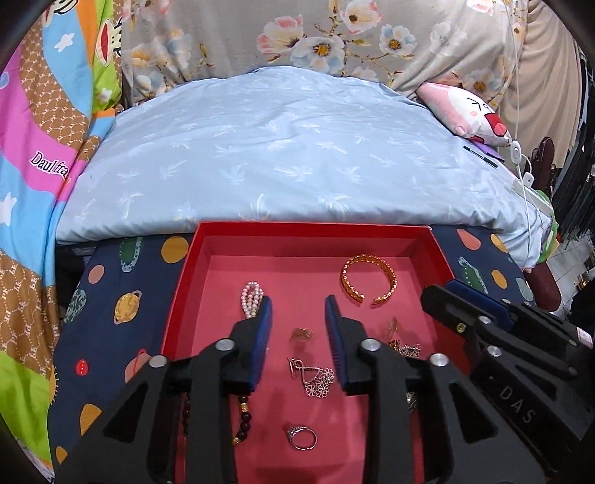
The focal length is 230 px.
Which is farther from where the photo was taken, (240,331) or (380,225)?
(380,225)

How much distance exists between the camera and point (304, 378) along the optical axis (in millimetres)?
160

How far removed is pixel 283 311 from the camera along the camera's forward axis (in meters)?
0.20

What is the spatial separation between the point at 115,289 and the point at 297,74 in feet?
2.95

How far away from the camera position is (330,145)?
0.36 metres

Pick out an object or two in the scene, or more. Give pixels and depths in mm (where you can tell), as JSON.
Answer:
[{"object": "pearl bracelet", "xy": [251, 300]}, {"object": "silver ring", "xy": [302, 438]}, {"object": "light-blue duvet", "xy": [290, 149], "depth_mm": 339}, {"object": "pink plush pillow", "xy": [468, 112], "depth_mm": 561}, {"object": "silver flower pendant", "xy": [314, 376], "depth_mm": 161}, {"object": "dark bead bracelet", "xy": [244, 413]}]

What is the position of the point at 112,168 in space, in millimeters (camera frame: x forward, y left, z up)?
(283, 321, 127)

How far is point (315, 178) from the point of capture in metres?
0.29

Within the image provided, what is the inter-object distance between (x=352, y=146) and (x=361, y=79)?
0.70m

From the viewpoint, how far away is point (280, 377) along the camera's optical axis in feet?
0.52

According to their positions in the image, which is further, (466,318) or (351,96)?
(351,96)

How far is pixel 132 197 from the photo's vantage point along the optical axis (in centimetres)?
24.0

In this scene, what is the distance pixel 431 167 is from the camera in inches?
14.44

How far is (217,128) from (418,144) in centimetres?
44.5

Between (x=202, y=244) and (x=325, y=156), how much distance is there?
8.97 inches

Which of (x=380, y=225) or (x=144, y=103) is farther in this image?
(x=144, y=103)

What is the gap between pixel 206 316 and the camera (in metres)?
0.19

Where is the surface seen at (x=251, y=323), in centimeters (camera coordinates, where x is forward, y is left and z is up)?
(9.6, 2.0, -3.6)
